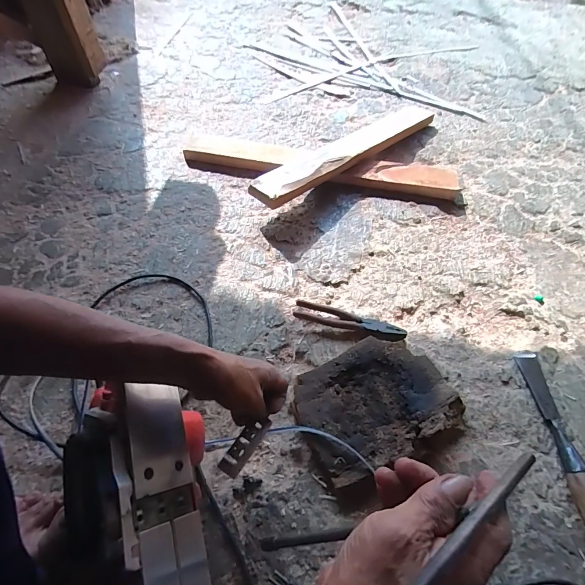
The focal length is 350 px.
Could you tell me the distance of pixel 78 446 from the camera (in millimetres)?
349

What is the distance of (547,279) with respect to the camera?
2.410 ft

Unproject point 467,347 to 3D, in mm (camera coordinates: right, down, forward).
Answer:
(316, 99, 626)

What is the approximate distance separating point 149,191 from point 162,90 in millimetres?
462

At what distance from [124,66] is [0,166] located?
55.5cm

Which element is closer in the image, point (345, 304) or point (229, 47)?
point (345, 304)

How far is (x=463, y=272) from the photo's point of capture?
2.398ft

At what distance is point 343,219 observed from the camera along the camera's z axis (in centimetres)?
79.7

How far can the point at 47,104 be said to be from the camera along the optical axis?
949mm

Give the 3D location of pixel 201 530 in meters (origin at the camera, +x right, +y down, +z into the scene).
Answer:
(-0.116, 0.303, 0.441)

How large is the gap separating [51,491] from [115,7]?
167.1cm

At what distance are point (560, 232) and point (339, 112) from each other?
2.319 feet

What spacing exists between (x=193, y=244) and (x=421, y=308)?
1.560ft

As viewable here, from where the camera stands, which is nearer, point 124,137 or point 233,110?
point 124,137

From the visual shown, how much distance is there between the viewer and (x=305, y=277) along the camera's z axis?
0.695 m

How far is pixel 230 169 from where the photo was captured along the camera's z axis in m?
0.862

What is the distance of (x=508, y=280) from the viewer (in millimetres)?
729

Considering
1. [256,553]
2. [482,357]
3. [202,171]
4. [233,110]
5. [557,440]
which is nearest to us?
[256,553]

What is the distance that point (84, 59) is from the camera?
2.969ft

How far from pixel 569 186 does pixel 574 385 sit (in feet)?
2.023

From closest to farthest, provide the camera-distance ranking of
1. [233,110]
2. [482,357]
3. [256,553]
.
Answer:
[256,553] < [482,357] < [233,110]

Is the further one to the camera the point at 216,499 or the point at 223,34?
the point at 223,34

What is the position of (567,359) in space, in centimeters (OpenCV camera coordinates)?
(48.9, 11.9, 61.7)
